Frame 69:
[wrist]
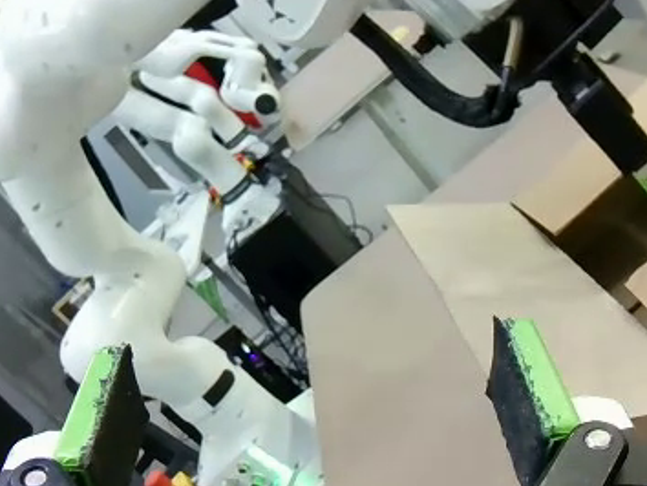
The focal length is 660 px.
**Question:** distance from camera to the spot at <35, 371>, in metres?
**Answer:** 3.84

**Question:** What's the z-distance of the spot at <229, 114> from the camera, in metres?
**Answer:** 2.09

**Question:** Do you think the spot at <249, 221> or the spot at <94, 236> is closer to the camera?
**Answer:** spot at <94, 236>

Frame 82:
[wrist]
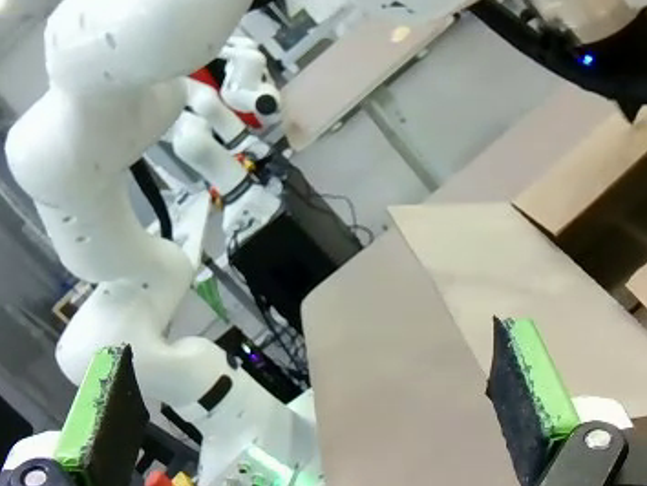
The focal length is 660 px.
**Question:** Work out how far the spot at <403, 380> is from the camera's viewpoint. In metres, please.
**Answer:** 0.72

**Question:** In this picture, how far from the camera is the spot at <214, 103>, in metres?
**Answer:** 2.09

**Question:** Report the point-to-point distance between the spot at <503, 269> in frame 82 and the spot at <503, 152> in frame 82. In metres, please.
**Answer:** 0.52

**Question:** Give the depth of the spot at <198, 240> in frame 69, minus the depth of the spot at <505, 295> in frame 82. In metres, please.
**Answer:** 1.61

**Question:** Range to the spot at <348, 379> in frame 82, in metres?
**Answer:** 0.80

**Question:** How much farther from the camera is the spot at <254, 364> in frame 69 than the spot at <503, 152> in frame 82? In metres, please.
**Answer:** 1.32

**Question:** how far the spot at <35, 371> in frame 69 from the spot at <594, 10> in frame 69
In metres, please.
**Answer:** 4.10

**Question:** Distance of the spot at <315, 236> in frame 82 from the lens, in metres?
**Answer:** 2.05

